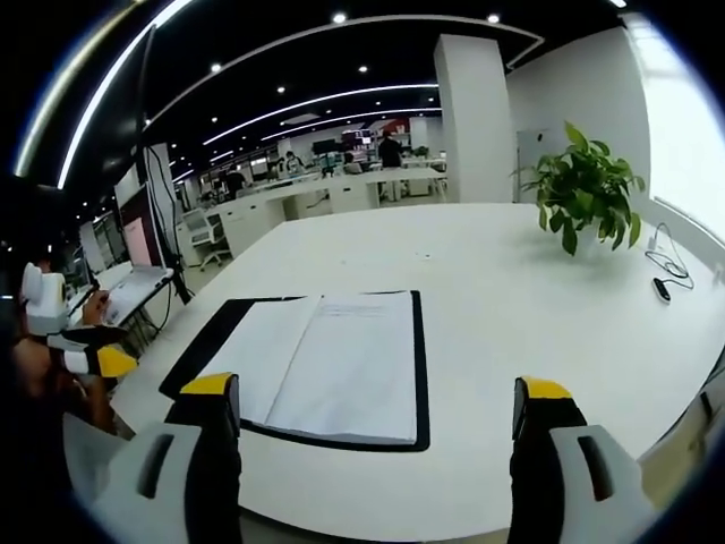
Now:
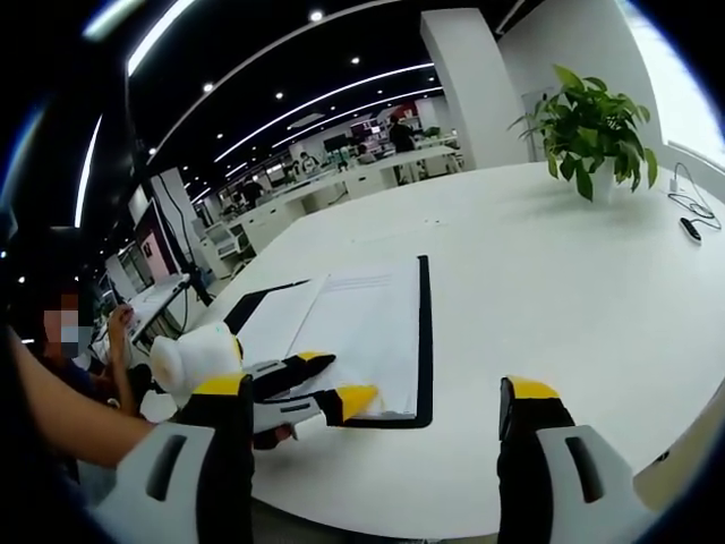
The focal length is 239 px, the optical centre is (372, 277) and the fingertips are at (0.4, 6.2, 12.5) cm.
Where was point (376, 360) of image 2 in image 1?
[375, 390]
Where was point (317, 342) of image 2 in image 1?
[314, 367]
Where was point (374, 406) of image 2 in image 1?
[374, 431]
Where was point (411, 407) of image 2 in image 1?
[411, 434]
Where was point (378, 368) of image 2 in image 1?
[378, 398]
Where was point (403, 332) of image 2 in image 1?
[399, 365]
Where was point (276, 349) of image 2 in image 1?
[272, 370]
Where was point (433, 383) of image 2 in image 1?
[429, 412]
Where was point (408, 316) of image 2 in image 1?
[403, 350]
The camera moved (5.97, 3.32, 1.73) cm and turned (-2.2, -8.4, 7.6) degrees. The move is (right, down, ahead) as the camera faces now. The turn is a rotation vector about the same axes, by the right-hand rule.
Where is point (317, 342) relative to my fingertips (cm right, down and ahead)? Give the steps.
Same point in image 1: (314, 367)
Lens distortion: small
Corrected for the turn = (314, 367) rotated by (2.2, 8.4, -7.6) degrees = (362, 359)
Shift in x = 362 - 317 = 45 px
Pixels from centre = 362 - 372 = -10 px
Depth = (focal length * move right - pixels from centre * move ahead) / shift = (239 * 5.97 - (-10) * 1.73) / 45 = (1426.83 - (-17.3)) / 45 = 1444.13 / 45 = 32.1 cm
Right of the camera ≈ -7.7 cm
Down from the camera ≈ 9.2 cm
Offset = (right, down, depth) - fingertips = (-7.7, 9.2, 32.1) - (0.4, 6.2, 12.5) = (-8.1, 3.0, 19.6) cm
Between the fingers? no
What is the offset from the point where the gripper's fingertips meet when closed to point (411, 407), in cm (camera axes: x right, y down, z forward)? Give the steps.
Same point in image 1: (411, 434)
Lens distortion: too large to triangulate
Depth by eye ≈ 19.8 cm
Right of the camera ≈ 3.7 cm
Down from the camera ≈ 12.1 cm
Offset = (right, down, depth) - fingertips = (3.7, 12.1, 19.8) - (0.4, 6.2, 12.5) = (3.3, 5.9, 7.3) cm
Between the fingers? no
